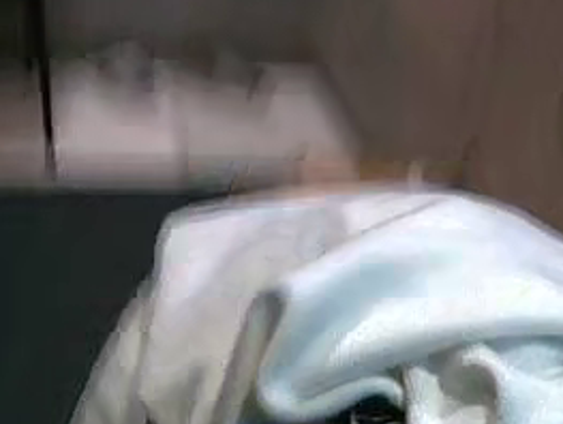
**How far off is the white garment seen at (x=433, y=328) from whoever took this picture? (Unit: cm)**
8.5 centimeters

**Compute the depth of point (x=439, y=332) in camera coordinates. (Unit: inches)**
3.3 inches

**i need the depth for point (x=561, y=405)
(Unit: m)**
0.079 meters

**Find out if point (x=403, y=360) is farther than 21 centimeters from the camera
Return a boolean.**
False

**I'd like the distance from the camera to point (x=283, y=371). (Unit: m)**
0.085 meters

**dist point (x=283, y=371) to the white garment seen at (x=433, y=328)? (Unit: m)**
0.015 meters

